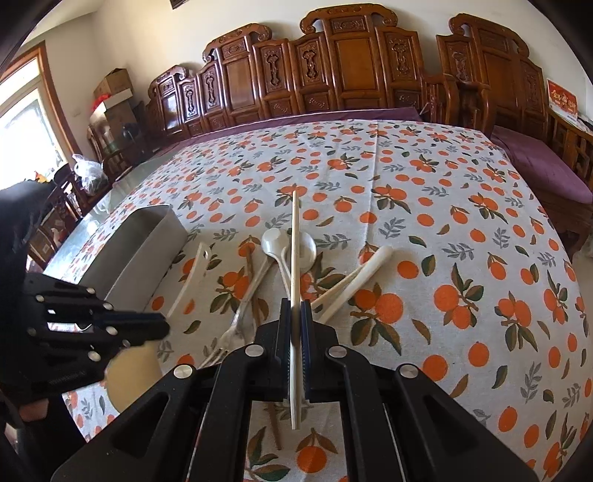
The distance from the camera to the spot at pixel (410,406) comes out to 1.9 inches.
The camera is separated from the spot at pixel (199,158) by 22.6 inches.
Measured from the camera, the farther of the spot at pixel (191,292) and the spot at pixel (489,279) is the spot at pixel (191,292).
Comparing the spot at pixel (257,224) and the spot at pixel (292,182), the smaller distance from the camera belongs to the spot at pixel (257,224).
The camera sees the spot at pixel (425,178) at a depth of 11.1 inches.
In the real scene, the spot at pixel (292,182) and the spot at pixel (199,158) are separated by 15.4 inches, point to point.
